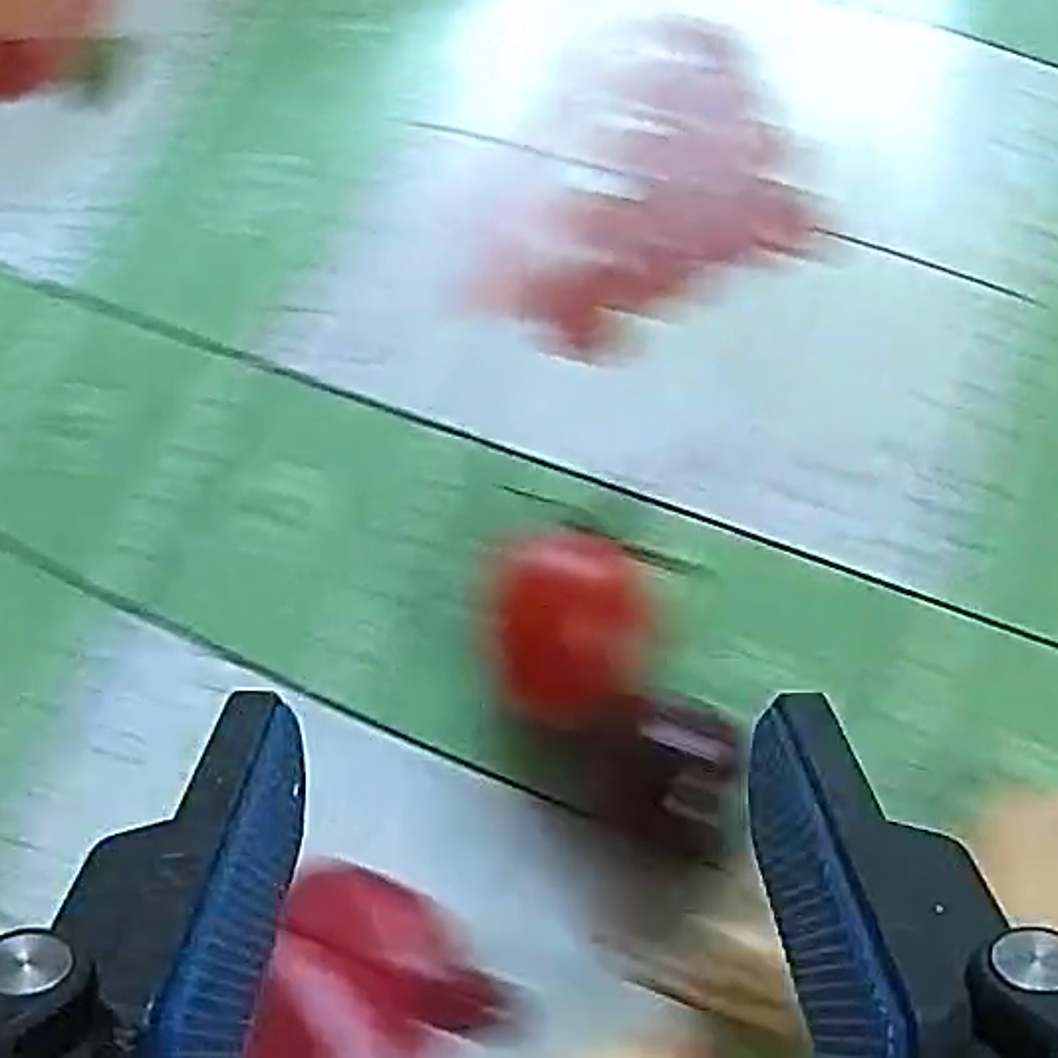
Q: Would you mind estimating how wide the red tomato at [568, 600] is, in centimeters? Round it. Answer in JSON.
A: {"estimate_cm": 3}
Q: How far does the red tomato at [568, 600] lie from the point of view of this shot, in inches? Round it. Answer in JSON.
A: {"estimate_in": 8}
